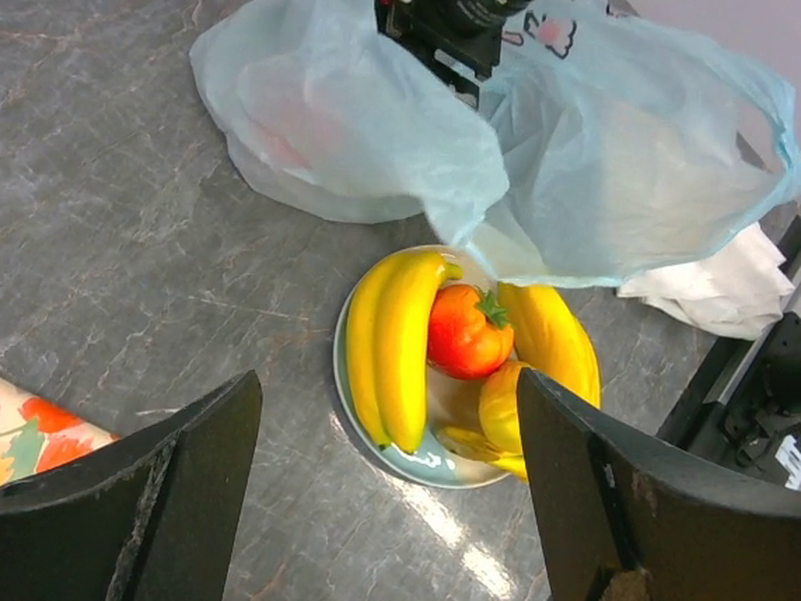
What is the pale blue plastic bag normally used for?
A bag like that is normally used for carrying or holding items.
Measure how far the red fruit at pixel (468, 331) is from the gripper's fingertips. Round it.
10 inches.
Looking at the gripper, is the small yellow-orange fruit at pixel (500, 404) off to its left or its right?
Right.
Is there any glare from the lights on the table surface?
Yes, a bright streak of reflected light shows on the table near the bottom of the photo.
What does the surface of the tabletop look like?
It is dark grey with thin, pale, marble-like veins running across it.
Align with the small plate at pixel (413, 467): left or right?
Right.
